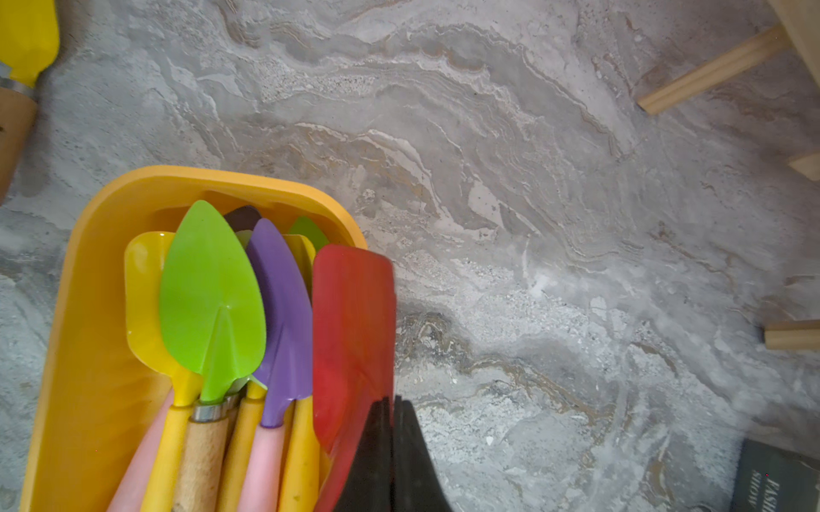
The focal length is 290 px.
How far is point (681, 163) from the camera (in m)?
0.221
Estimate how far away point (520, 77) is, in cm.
22.6
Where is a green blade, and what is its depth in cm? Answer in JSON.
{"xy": [212, 313], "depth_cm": 16.2}
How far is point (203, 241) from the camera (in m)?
0.161
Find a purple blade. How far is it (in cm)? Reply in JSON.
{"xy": [286, 368], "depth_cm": 16.6}
